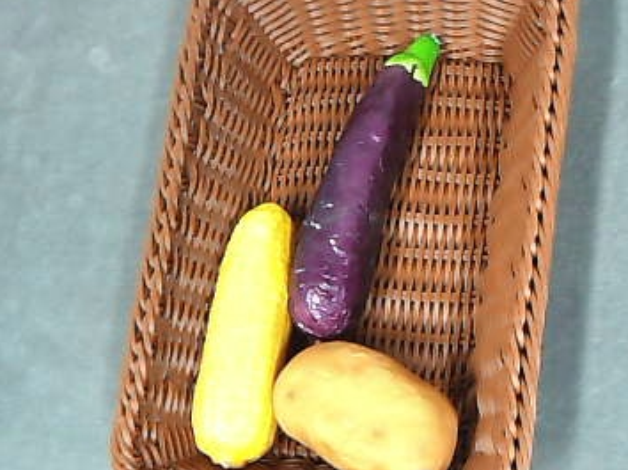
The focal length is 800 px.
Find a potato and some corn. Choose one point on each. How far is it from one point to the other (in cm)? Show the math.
Potato: at (366, 415), depth ≈ 34.6 cm
Corn: at (243, 337), depth ≈ 37.9 cm
Difference in the image plane ≈ 6.9 cm
Depth difference = 37.9 - 34.6 = 3.3 cm
Straight-line distance = √(difference in the image plane² + depth difference²) = √(6.9² + 3.3²) = 7.6 cm
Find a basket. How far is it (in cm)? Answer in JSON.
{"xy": [529, 337], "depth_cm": 35.0}
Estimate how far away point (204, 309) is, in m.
0.405
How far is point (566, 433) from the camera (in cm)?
40.1
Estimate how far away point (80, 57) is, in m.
0.480
